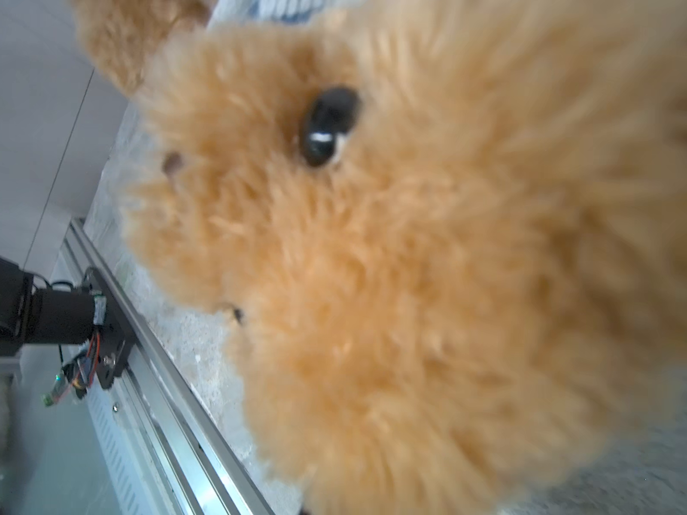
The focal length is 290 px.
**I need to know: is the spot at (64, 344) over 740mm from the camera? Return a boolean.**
false

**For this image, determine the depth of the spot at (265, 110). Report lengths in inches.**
2.5in

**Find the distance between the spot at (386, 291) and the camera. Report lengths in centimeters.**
5.1cm

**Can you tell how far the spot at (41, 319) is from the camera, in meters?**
0.321m

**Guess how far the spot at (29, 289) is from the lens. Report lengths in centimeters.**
31.7cm

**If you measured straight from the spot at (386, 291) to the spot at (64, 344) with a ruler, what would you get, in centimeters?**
46.0cm

